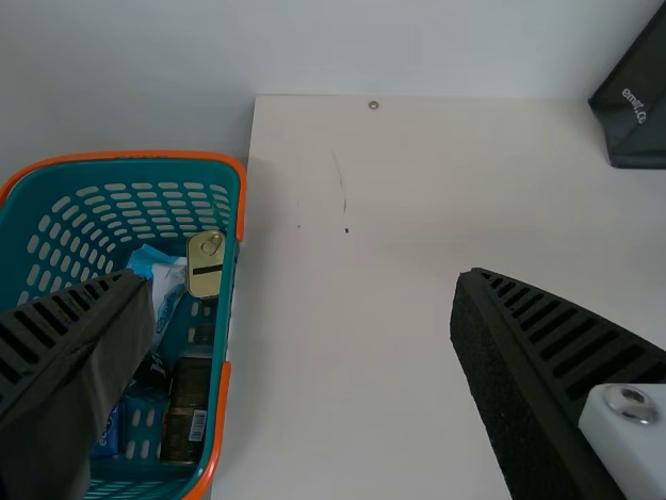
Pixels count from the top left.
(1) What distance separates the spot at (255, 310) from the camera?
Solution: 18.0 in.
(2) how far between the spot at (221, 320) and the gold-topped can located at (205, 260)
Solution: 8.4 in.
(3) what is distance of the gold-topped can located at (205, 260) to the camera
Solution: 22.8 in.
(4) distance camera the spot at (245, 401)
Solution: 16.4 in.
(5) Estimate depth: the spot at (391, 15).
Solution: 19.2 in.
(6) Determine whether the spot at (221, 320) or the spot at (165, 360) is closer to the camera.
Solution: The spot at (221, 320).
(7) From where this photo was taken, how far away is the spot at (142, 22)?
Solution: 19.3 in.
